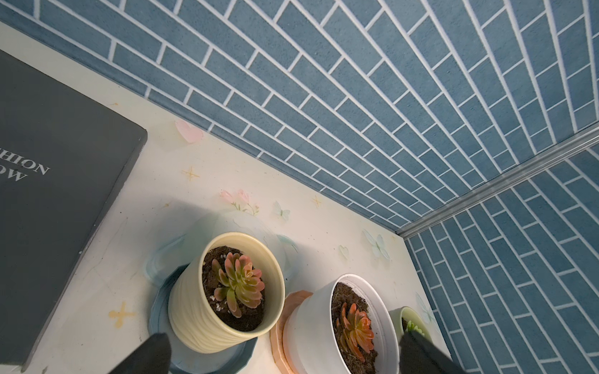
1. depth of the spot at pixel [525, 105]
around 56.3 cm
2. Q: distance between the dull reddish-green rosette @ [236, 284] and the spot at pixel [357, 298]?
around 19.1 cm
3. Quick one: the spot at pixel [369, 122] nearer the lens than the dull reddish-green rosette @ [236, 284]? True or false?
false
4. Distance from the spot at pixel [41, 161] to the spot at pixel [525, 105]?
around 84.1 cm
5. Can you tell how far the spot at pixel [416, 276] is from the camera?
around 82.2 cm
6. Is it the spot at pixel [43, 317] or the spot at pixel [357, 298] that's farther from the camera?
the spot at pixel [357, 298]
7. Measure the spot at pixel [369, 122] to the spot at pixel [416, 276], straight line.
around 55.3 cm
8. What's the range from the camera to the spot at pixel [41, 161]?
around 23.6 cm
